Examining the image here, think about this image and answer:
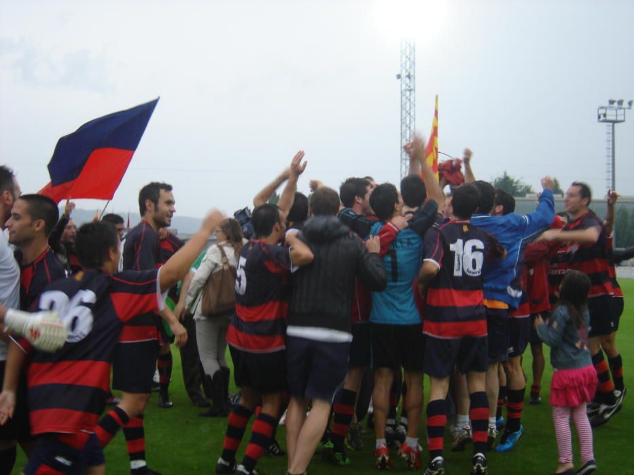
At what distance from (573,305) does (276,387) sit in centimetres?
243

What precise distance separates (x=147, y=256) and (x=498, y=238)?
309cm

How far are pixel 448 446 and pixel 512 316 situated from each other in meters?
1.38

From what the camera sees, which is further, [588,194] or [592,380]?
[588,194]

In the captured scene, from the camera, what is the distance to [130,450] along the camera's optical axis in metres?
5.32

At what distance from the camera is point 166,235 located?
742 cm

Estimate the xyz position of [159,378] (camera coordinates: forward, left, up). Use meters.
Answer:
(8.46, 1.96, -1.76)

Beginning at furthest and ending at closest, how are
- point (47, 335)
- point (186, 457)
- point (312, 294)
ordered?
point (186, 457), point (312, 294), point (47, 335)

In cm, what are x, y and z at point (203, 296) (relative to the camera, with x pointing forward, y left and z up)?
(751, 126, -65)

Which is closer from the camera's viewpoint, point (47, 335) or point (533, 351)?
point (47, 335)

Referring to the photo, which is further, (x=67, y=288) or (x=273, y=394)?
(x=273, y=394)

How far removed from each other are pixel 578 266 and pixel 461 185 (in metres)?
2.66

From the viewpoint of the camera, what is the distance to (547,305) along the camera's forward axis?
739cm

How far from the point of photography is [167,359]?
7781mm

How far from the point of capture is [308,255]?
4.90m

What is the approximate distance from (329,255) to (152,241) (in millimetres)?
1853

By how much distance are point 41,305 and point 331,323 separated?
2.00 m

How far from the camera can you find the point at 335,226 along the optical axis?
5043 mm

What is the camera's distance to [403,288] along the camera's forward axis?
555cm

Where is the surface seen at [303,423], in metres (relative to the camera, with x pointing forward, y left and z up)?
(5.06, 0.10, -1.39)

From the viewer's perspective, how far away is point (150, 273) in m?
4.02

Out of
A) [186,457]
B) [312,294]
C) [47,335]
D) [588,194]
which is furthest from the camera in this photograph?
[588,194]

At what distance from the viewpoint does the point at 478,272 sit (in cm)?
547
